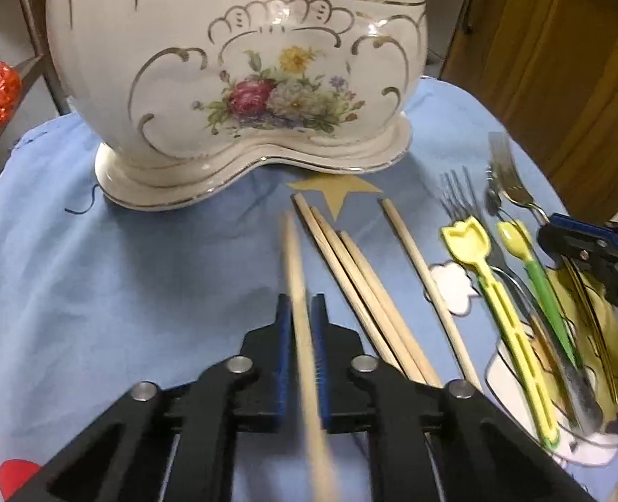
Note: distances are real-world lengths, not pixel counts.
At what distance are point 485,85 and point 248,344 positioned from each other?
557 mm

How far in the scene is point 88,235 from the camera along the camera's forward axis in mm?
130

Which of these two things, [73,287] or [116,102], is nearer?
[116,102]

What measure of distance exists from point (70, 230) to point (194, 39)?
121 millimetres

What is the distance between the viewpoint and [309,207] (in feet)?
0.520

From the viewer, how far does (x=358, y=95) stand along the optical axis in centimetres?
11.1

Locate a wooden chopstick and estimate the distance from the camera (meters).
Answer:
[298,273], 0.135 meters

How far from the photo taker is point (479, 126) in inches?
8.61

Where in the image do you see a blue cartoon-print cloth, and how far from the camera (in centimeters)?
(112, 263), 12.7 centimeters

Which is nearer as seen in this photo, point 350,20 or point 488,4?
point 350,20

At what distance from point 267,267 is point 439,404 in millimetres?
92

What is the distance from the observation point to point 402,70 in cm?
10.6

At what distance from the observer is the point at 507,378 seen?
0.118 m

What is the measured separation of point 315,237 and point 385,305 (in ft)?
0.149

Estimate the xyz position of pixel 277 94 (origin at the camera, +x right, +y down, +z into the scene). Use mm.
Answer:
(-12, -61, 110)

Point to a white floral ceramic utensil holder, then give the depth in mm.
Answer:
[232, 67], 91 mm

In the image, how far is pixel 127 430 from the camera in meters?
0.053

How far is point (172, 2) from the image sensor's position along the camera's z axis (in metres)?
0.061

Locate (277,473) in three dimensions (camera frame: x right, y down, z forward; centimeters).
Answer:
(-1.1, 8.4, 9.4)

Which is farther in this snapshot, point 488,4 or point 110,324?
point 488,4
